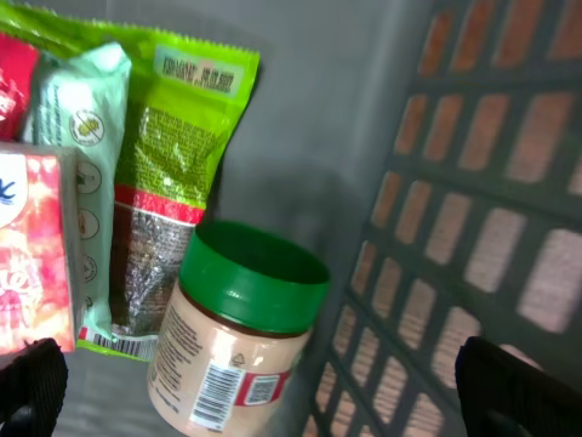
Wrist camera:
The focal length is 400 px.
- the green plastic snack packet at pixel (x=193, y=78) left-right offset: 3 centimeters left
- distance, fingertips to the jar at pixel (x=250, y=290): 6 centimeters
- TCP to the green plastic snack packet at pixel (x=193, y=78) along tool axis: 12 centimeters
